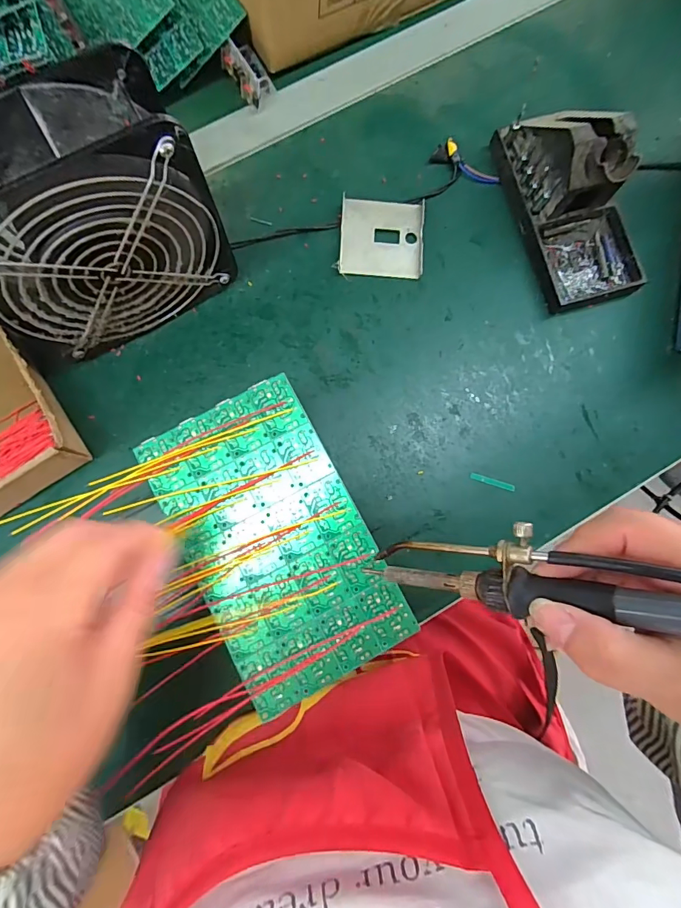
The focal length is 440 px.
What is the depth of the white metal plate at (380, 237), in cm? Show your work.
Endpoints: (339, 237), (422, 237)
Physical span ≈ 6.8 cm
Apparent span = 422 - 339 = 83 px
Distance = focal length * physical span / apparent span = 440 * 6.8 / 83 = 36.0 cm
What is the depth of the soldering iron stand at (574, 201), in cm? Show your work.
Endpoints: (566, 111), (566, 312)
Physical span ≈ 15.5 cm
Apparent span = 312 - 111 = 201 px
Distance = focal length * physical span / apparent span = 440 * 15.5 / 201 = 33.9 cm
